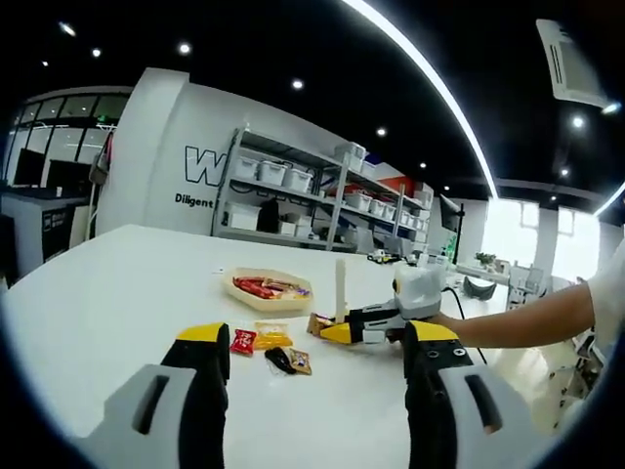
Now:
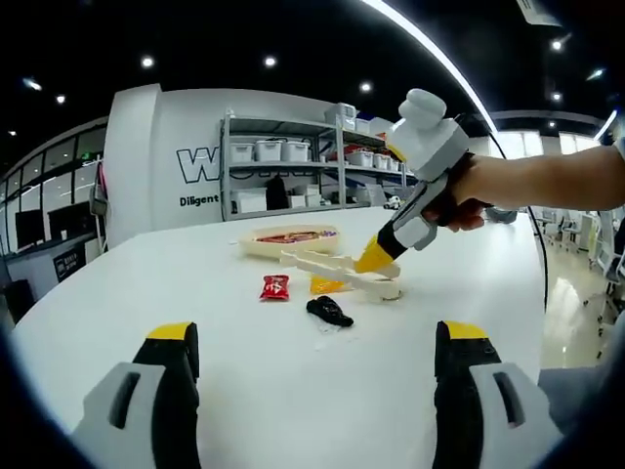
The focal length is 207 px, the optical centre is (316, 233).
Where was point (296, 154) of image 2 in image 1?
[297, 183]
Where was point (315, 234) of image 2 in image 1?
[291, 287]
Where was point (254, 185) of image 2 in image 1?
[250, 202]
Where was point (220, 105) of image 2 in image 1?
[238, 112]
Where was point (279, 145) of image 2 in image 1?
[284, 170]
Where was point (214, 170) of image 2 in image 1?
[216, 176]
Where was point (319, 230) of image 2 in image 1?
[296, 282]
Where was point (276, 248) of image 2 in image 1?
[252, 299]
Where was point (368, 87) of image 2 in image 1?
[383, 132]
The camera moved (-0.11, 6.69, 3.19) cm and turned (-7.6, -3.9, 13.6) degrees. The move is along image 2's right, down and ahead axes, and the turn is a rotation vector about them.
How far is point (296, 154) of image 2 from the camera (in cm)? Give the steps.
Same point in image 1: (297, 183)
Lens distortion: small
Without the rotation = (297, 183) rotated by (7.6, 3.9, -13.6) degrees = (296, 158)
Disparity in y = 158 - 154 = 4 px, too small to triangulate
Depth: about 232.6 cm
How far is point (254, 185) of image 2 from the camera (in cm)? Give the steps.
Same point in image 1: (250, 202)
Lens distortion: small
Without the rotation = (250, 202) rotated by (7.6, 3.9, -13.6) degrees = (255, 189)
Disparity in y = 189 - 185 = 4 px, too small to triangulate
Depth: about 270.6 cm
